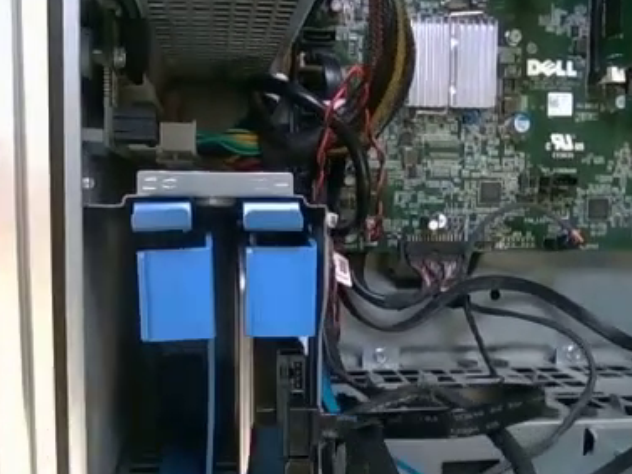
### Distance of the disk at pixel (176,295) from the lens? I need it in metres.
0.19 m

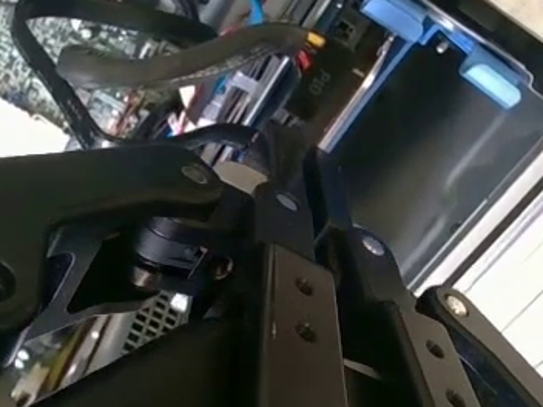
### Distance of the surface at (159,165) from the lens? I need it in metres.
0.11 m

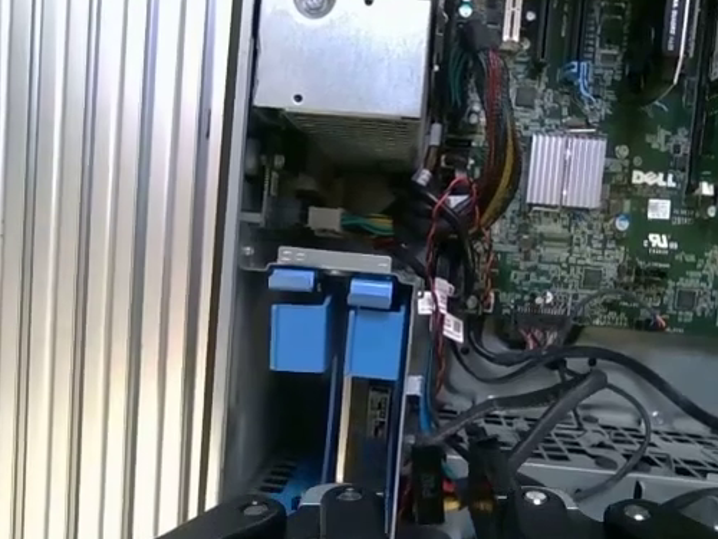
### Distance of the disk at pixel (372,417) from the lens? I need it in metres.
0.23 m

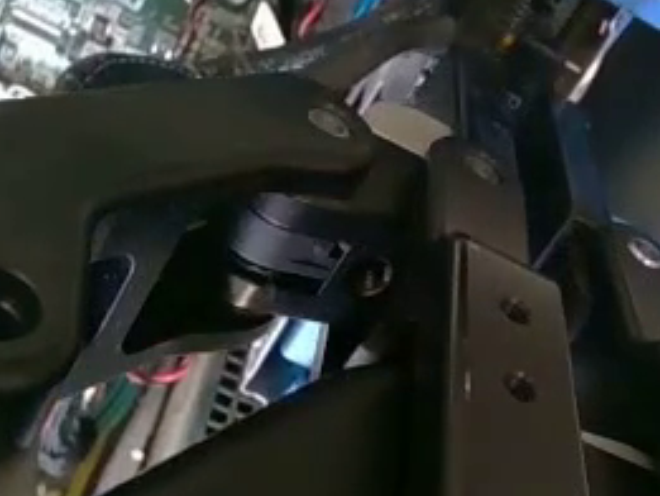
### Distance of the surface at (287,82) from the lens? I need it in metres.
0.12 m

